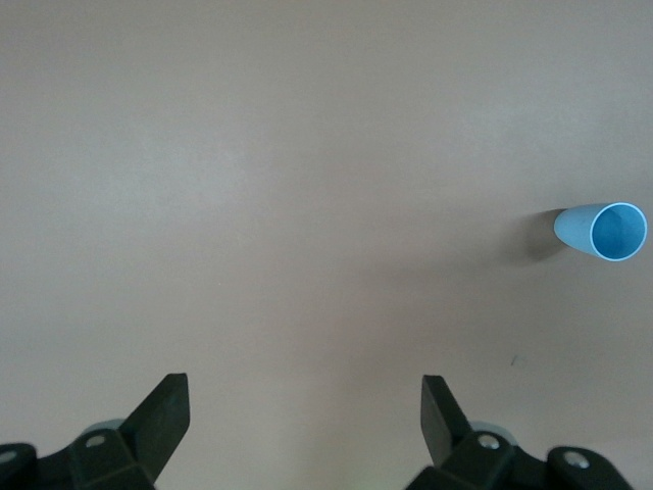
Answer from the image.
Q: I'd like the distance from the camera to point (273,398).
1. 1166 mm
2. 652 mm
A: 2
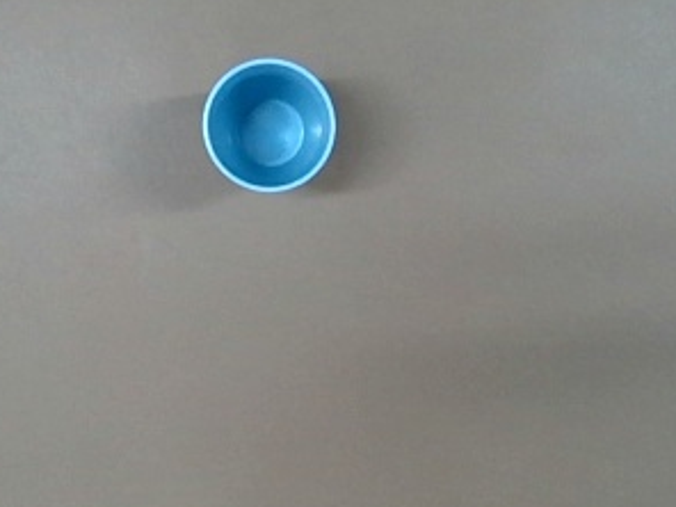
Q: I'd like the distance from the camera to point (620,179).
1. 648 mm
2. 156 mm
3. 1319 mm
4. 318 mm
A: 1
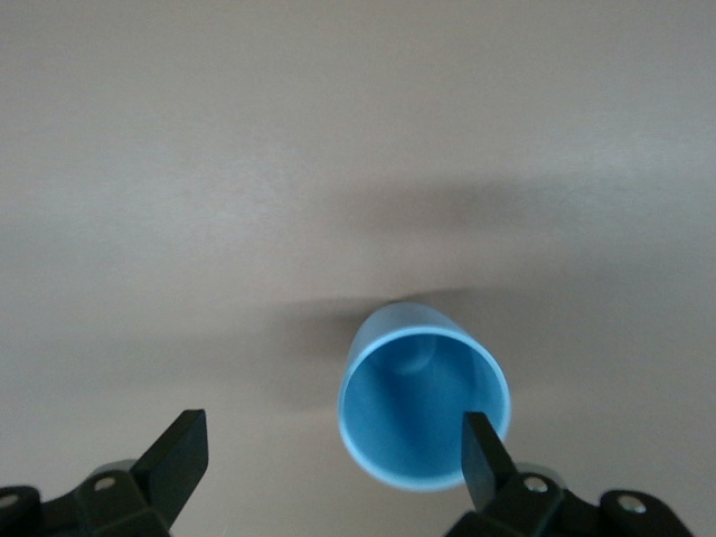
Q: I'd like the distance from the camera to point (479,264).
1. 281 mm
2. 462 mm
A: 1
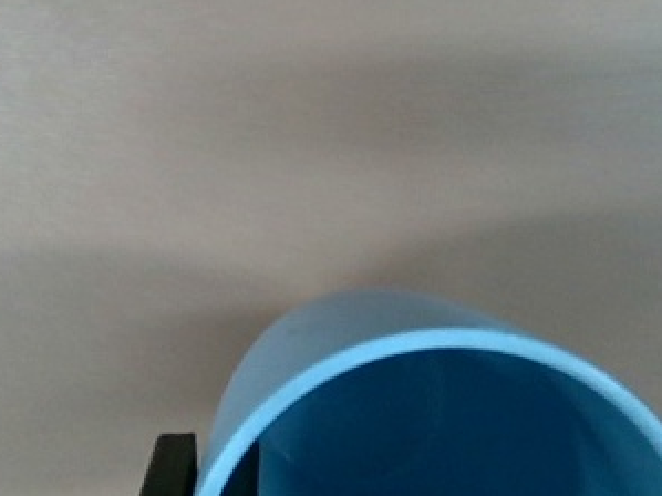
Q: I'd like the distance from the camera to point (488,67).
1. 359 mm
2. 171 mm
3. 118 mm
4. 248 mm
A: 4
